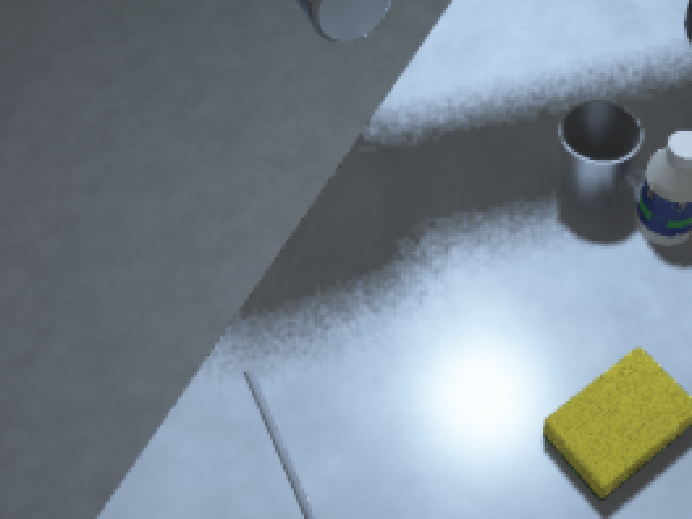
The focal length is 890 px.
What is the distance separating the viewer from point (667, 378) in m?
0.70

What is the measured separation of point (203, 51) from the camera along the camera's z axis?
2207mm

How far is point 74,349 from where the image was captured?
179.6 cm

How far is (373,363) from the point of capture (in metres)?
0.77

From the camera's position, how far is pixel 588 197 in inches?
31.31

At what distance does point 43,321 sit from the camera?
6.033 ft
